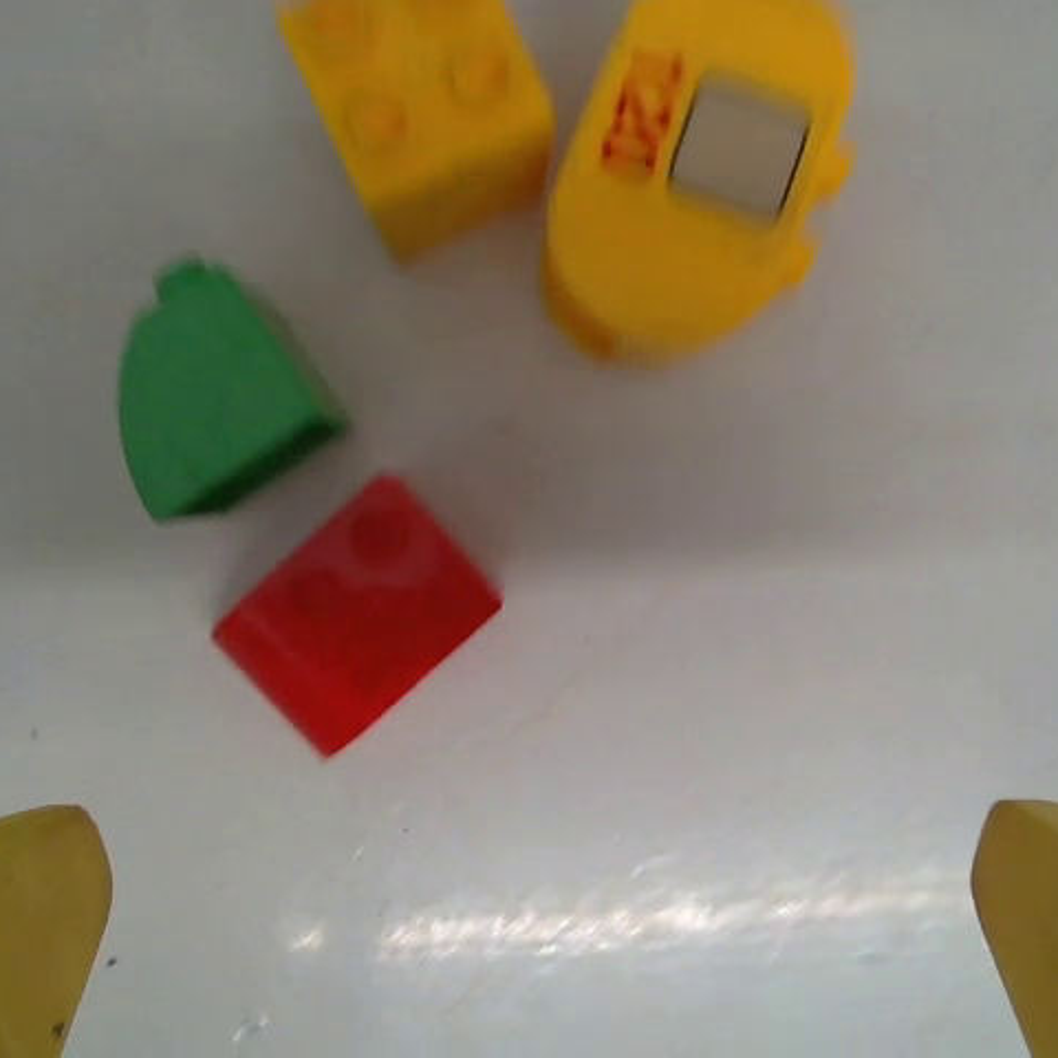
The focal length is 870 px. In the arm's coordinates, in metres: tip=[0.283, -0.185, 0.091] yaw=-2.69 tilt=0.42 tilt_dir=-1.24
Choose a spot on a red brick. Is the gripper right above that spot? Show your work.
Red brick: at (358, 609)
Where the gripper would land: (516, 694)
Offset right in the picture ~ -0.028 m
Offset up in the picture ~ 0.020 m
Picture right, in the arm's axes = (cos(yaw), sin(yaw)) = (cos(-2.69), sin(-2.69)) = (-0.900, -0.436)
Picture up, in the arm's axes = (-sin(yaw), cos(yaw)) = (0.436, -0.900)
Move = offset right * picture right + offset up * picture up = -0.028 * (-0.900, -0.436) + 0.020 * (0.436, -0.900) = (0.034, -0.006) m
Target = tip + move = (0.283, -0.185) + (0.034, -0.006) = (0.317, -0.191) m
Length of the move = sqrt(0.034**2 + (-0.006)**2) = 0.035 m
Lined up (within 0.02 m)? 0.035 >= 0.02, so no
